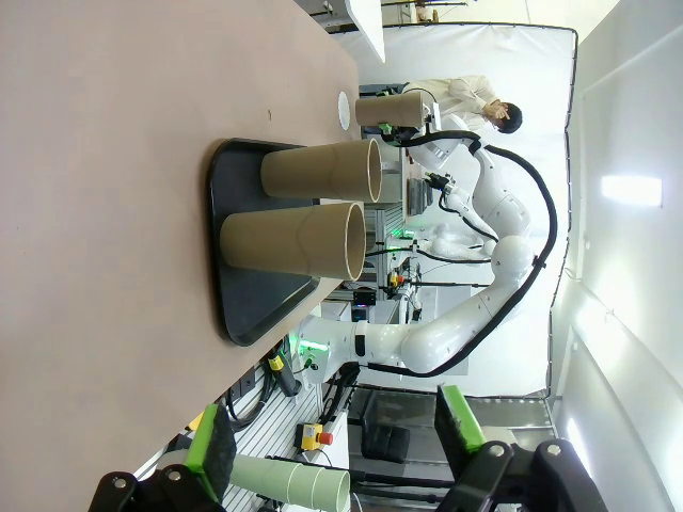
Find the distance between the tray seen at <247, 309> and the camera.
Estimated at 52.2 centimetres.
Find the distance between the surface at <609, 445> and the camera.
Estimated at 230.0 centimetres.
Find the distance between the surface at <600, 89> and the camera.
Estimated at 270.7 centimetres.
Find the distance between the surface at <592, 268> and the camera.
Estimated at 298.4 centimetres.
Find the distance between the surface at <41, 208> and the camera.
Estimated at 21.3 centimetres.
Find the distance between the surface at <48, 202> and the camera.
Estimated at 21.9 centimetres.
